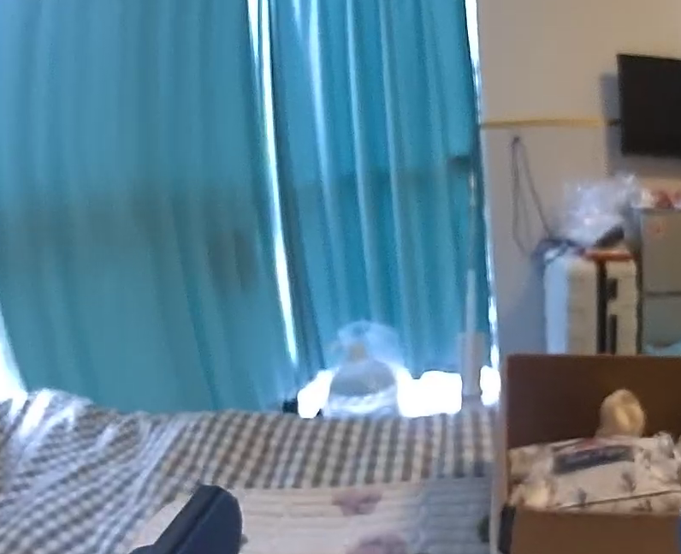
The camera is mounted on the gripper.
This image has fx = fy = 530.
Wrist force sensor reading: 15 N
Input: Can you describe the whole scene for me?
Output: This is an indoor room with long teal curtains drawn across a bright window. In front is a surface covered in checkered fabric, with an open cardboard box holding a pale patterned package on the right. Behind the box, a dark screen is mounted on the wall above a pale suitcase-like object and a grey cabinet-like unit.
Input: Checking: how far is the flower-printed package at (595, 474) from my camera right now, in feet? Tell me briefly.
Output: 0.9 feet or so.
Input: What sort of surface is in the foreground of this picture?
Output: It looks like a bed covered with checkered fabric.
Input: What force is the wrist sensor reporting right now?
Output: The wrist sensor is reporting a force of 15 N.
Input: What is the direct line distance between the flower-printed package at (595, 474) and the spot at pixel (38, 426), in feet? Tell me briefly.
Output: Roughly 2.3 feet.
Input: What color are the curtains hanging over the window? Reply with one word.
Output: Teal
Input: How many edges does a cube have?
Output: A cube has twelve edges.
